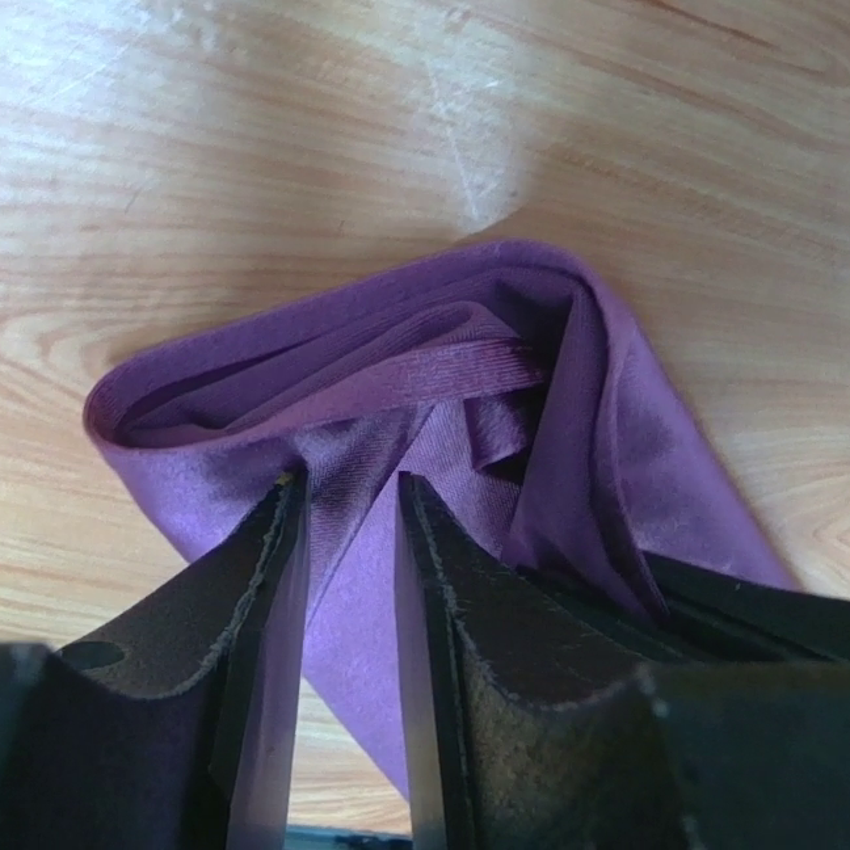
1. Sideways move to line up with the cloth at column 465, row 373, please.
Right 1.8 cm
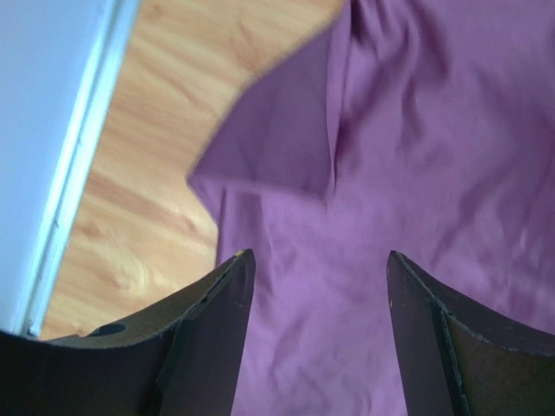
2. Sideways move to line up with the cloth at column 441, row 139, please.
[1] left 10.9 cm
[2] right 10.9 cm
2
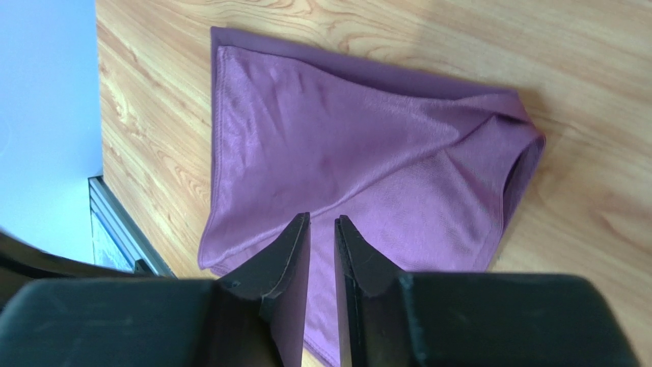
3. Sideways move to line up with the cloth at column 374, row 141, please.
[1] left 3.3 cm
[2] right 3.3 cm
2
